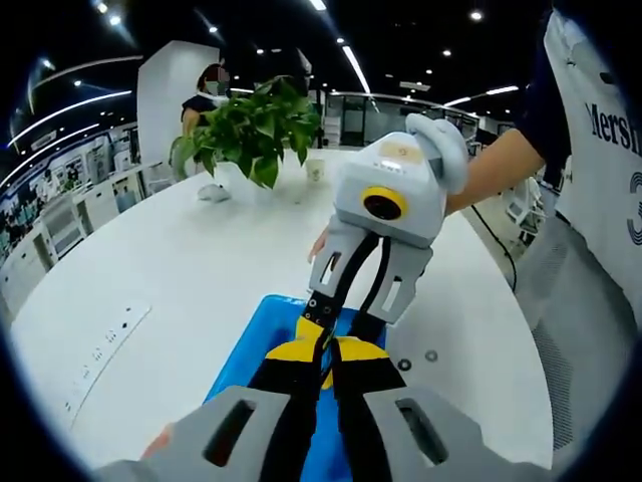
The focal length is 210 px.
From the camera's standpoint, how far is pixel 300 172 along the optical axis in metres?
0.881

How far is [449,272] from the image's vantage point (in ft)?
1.064

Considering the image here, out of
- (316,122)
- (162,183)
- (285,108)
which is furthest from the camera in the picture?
(162,183)

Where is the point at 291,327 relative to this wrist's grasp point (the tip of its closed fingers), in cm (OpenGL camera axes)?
(-4.1, -3.7, -10.8)

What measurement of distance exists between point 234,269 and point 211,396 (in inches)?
9.06

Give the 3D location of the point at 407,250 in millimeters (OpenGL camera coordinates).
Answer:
(63, -6, -152)

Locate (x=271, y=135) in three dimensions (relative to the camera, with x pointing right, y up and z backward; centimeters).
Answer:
(-10.3, 20.7, -36.2)

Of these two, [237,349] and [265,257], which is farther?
[265,257]

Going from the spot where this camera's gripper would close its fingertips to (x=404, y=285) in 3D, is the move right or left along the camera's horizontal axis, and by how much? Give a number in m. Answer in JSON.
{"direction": "right", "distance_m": 0.054}

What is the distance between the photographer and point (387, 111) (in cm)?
502.2

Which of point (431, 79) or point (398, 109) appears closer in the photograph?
point (431, 79)

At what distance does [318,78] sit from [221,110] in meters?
5.695

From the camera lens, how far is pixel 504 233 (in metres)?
2.163

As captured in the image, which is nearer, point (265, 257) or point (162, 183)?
point (265, 257)

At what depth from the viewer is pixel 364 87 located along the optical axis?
4.678 m

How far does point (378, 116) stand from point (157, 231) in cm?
623.2

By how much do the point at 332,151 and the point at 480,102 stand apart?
220.05 inches

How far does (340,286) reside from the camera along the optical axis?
0.157 m

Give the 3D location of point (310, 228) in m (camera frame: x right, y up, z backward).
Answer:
(-0.030, 0.030, -0.444)

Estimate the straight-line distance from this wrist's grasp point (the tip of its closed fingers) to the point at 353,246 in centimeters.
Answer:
7.6

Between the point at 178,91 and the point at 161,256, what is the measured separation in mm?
3297

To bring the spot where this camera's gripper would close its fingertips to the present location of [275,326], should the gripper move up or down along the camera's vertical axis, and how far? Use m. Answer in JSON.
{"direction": "down", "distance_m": 0.034}

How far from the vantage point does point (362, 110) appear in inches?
202.85

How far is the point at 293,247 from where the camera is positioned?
1.252 feet

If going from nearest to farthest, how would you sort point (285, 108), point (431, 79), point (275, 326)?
point (275, 326) < point (285, 108) < point (431, 79)

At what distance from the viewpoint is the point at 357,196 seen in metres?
0.127

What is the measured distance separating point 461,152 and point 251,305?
27.9 centimetres
